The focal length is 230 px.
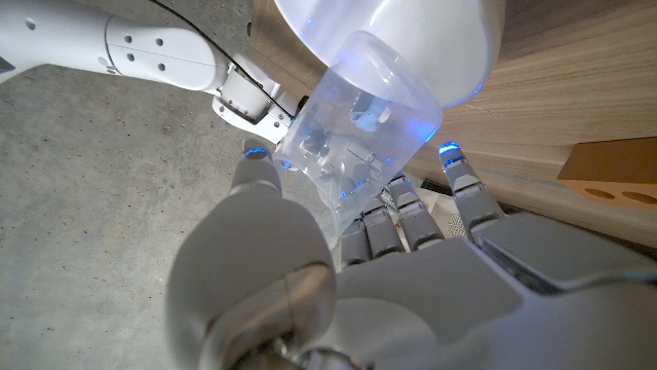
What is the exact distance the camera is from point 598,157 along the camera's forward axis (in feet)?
0.69

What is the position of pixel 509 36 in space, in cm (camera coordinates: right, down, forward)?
(13.1, -10.7, 16.5)

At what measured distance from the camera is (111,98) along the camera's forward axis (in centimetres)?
59.9

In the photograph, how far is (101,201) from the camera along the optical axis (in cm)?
65.0

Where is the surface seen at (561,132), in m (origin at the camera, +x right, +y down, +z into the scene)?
(0.234, -0.060, 0.231)

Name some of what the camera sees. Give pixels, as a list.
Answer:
- bowl (411, 31)
- cup (354, 123)

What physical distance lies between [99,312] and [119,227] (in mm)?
275

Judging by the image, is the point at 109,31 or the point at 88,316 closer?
the point at 109,31

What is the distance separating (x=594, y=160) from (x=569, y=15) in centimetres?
14.6

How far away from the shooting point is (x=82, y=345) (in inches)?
28.69

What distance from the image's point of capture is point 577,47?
149mm

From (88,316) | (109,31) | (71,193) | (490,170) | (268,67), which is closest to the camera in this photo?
(109,31)

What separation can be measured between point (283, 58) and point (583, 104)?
440 mm

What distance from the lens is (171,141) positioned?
672mm

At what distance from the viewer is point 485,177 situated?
483mm

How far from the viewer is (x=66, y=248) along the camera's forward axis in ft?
2.13

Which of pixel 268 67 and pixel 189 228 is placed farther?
pixel 189 228

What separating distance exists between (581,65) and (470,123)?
0.505 feet
